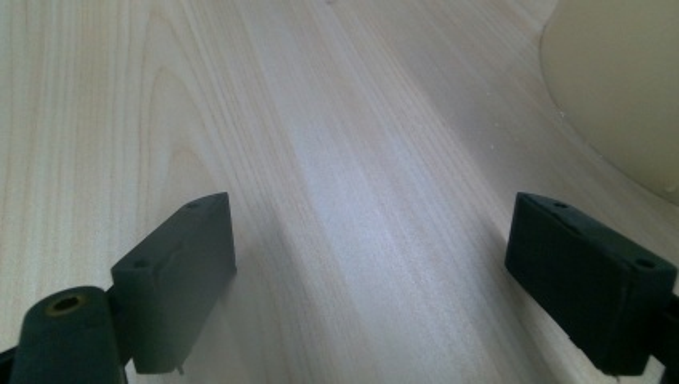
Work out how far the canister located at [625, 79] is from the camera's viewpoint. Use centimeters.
10.4
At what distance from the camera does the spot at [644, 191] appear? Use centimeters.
11.4
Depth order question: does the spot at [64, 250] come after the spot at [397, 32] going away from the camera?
No
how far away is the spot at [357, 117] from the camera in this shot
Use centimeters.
12.9
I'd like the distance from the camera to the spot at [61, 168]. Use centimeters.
11.9
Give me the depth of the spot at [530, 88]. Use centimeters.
13.5
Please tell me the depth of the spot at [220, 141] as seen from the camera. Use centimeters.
12.4
